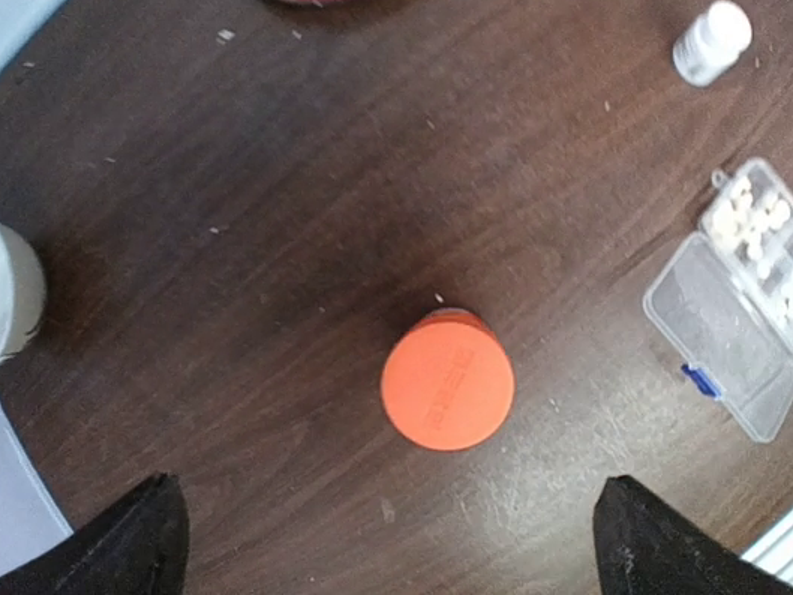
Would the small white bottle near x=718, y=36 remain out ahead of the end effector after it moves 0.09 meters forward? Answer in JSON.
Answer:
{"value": true}
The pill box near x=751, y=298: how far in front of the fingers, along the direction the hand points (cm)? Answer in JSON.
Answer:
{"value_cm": 17.0}
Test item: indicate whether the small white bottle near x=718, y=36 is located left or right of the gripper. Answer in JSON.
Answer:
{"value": "right"}
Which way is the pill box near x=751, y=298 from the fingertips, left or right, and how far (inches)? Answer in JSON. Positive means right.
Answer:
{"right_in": 9.1}
